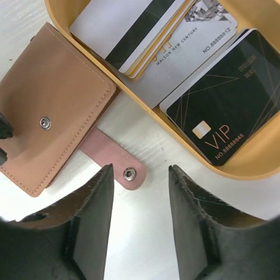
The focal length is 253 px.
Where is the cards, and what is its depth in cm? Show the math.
Pixel: (232, 96)
Edges: (204, 66), (261, 126)
Span in pixels = sqrt((261 - 204)^2 + (126 - 66)^2) = 83 px
Physical span ≈ 5.8 cm
Distance from the camera = focal length * physical span / span in pixels = 253 * 5.8 / 83 = 17.7 cm
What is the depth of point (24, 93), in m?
0.17
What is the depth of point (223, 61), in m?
0.17
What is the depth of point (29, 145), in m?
0.17
